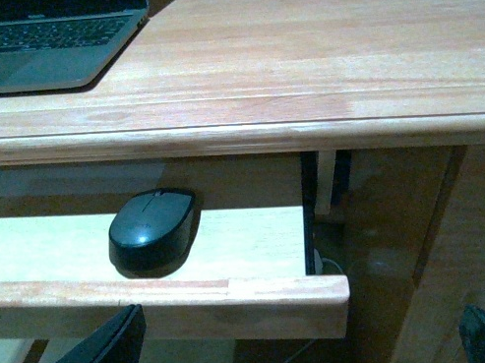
1. How much further along its pointing direction must the tool tip go to reach the level of the black oval mouse? [inches] Digits only.
6.6
2. left or right for the black oval mouse
left
